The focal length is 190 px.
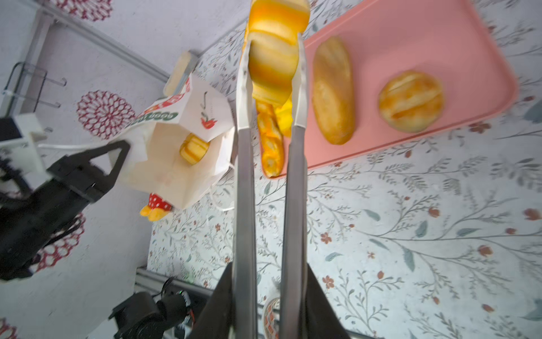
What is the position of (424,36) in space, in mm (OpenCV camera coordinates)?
(241, -186, 293)

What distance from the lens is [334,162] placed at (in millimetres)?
331

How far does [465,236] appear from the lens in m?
0.231

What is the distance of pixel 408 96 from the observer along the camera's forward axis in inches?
9.88

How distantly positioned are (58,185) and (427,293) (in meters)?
0.510

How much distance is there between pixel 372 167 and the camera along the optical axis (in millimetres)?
304

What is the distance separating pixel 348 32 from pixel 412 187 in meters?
0.294

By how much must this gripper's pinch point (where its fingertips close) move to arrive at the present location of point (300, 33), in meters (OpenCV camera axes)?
(0.021, -0.130, 0.027)

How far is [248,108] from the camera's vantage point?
9.8cm

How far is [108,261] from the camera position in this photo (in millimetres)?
620

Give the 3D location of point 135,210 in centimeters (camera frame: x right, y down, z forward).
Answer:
(-49.8, 15.8, 70.1)

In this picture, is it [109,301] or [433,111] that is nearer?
[433,111]

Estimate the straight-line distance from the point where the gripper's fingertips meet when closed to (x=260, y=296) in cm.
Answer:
34.2

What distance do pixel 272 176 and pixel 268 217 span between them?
0.264 ft

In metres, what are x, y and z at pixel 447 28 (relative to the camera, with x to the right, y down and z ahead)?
(0.262, -0.187, 0.277)

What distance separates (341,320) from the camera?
0.288 metres

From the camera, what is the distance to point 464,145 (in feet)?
0.808

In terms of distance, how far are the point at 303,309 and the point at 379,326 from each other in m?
0.289

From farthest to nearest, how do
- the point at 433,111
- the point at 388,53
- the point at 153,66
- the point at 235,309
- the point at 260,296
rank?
the point at 153,66
the point at 260,296
the point at 388,53
the point at 433,111
the point at 235,309

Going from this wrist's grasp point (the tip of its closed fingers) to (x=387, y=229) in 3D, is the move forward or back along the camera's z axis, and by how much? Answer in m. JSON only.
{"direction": "forward", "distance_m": 0.183}

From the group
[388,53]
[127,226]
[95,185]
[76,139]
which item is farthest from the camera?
[127,226]

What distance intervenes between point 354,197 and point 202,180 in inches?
12.47

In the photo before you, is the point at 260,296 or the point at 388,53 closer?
the point at 388,53

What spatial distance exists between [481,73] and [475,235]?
0.195 meters

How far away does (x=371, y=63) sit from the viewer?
332mm

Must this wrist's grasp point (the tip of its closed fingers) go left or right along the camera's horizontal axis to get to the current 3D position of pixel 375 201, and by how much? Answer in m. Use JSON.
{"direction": "right", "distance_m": 0.165}
